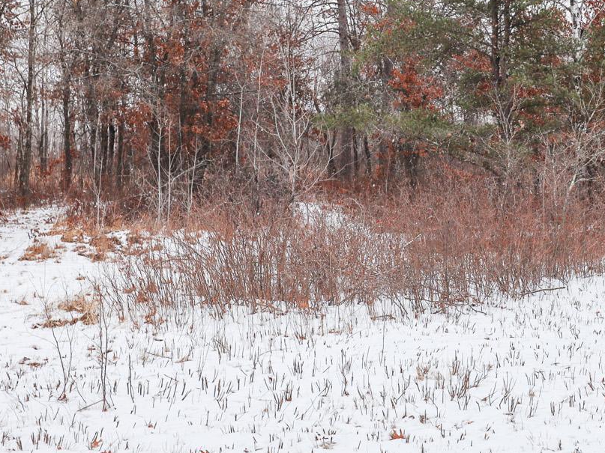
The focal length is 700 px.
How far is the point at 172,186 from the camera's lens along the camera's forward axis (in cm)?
1982

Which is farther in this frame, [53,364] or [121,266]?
[121,266]

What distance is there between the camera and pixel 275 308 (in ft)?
31.6

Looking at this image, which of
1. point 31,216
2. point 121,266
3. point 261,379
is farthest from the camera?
point 31,216

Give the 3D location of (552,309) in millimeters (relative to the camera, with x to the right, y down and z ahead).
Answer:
(3266, 1104, 8890)

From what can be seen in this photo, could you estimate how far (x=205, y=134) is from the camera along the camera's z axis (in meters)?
25.3

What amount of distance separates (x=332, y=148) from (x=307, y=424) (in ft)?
55.6

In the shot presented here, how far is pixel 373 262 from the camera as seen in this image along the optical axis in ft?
33.6

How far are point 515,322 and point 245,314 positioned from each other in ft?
11.3

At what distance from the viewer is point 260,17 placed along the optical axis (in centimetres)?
2392

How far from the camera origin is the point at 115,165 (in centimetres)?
2896

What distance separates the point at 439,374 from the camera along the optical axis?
6.26 meters

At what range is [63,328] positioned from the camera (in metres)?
9.49

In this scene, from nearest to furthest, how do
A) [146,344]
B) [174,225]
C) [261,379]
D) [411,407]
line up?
[411,407] < [261,379] < [146,344] < [174,225]

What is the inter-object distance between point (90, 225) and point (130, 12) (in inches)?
427

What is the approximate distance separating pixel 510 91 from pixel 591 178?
2802 mm

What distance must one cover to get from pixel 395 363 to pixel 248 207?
6255mm

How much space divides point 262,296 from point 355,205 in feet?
11.9

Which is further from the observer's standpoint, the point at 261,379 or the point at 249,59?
the point at 249,59

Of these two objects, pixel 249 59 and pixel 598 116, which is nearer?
pixel 598 116

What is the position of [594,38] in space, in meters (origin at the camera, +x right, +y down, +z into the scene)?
(7.34, -4.74, 16.34)

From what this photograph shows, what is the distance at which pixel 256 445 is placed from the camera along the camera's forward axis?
17.0ft

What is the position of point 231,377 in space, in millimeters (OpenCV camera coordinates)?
(-574, 1333, 6885)
